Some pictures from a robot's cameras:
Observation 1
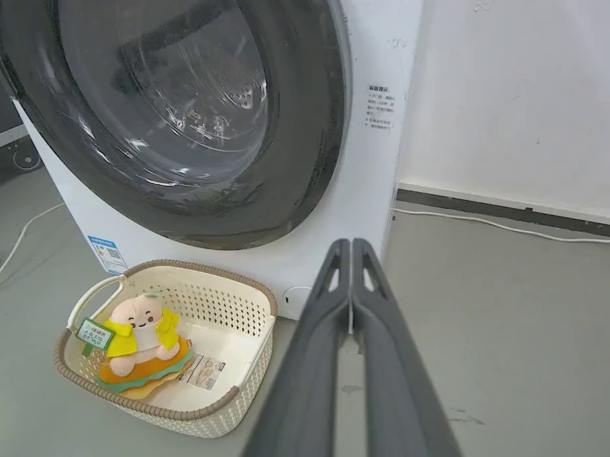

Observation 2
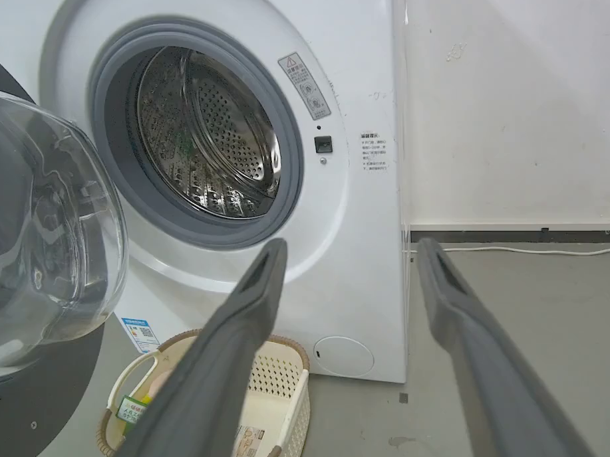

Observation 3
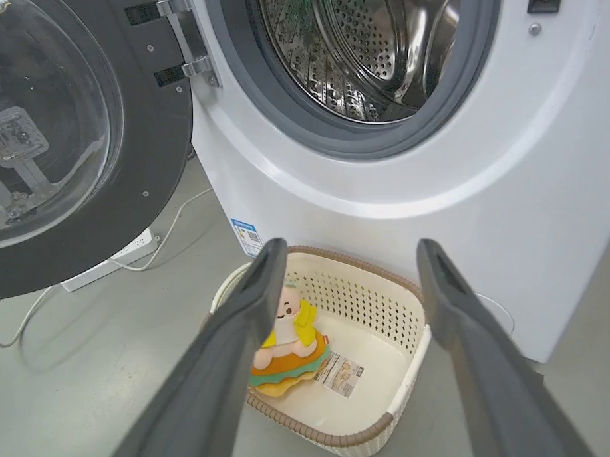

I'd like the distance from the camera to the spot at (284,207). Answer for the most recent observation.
About 21.8 inches.

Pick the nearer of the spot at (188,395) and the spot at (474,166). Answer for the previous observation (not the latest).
That's the spot at (188,395).

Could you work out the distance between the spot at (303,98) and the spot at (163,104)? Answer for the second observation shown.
Straight line: 14.8 inches.

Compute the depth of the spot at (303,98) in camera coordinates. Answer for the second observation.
About 16.0 inches from the camera.

